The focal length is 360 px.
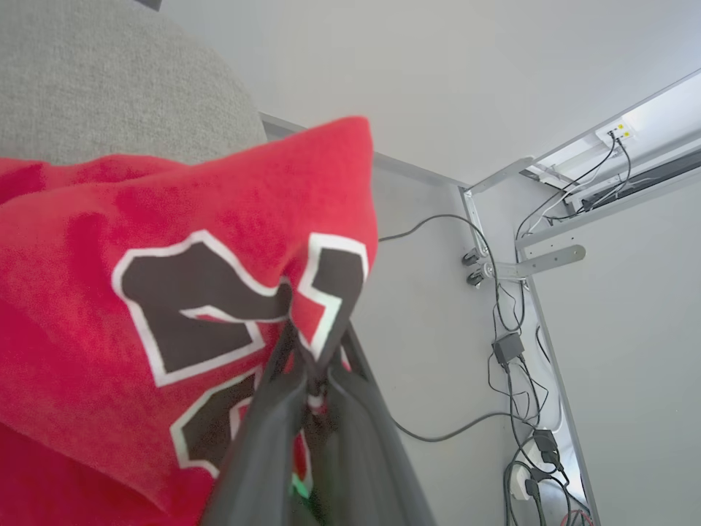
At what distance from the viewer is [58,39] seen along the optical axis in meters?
0.201

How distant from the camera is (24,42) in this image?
0.185 m

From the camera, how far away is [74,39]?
0.209 metres

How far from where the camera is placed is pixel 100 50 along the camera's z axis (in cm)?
21.8
